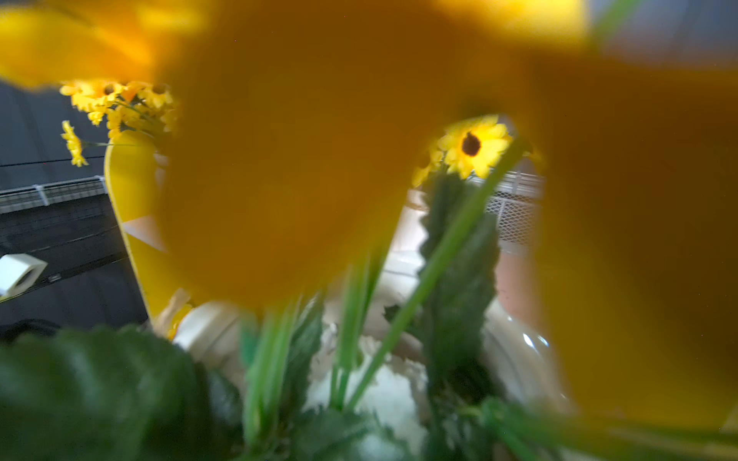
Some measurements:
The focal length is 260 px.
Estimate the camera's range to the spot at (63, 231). 49.8 cm.
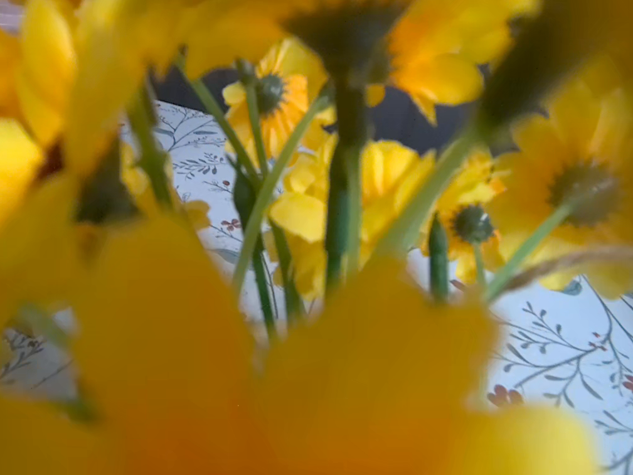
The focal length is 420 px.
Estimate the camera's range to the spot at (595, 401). 21.8 cm.
